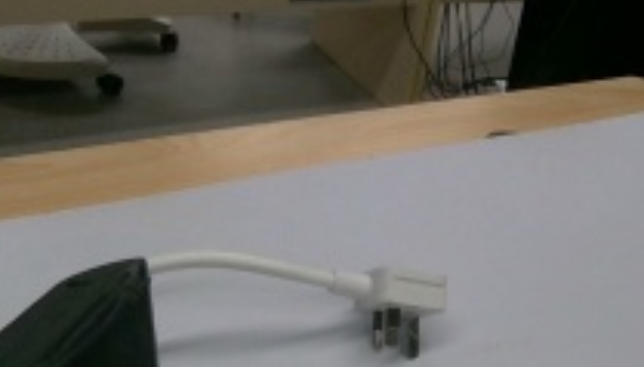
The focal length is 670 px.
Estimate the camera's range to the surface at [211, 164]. The depth is 45.9 cm.
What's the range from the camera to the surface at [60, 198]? I'd say 41.1 cm.
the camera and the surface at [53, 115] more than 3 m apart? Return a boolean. False
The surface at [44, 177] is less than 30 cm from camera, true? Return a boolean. False
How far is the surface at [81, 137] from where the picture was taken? Depth: 162.3 cm.
